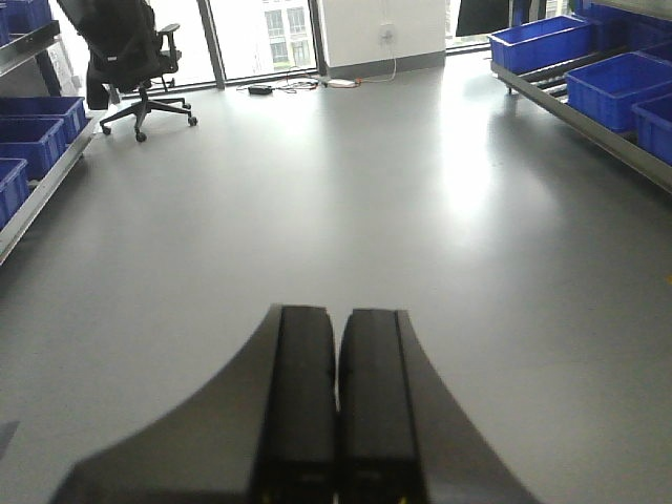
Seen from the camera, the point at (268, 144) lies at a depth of 2.93 m.
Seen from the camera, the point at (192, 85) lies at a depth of 4.07 m.
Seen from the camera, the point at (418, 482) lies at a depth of 0.07 m.
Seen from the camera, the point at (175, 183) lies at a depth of 2.62 m.
